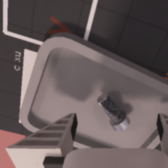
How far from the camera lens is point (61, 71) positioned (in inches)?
6.61

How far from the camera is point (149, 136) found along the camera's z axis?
0.193m

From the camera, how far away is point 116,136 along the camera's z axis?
20.1 cm

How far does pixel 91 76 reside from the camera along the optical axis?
0.165 meters

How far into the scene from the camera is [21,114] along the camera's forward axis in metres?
0.191

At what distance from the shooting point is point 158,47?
14.3 centimetres

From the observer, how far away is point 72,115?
16.1 cm

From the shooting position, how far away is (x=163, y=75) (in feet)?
0.509
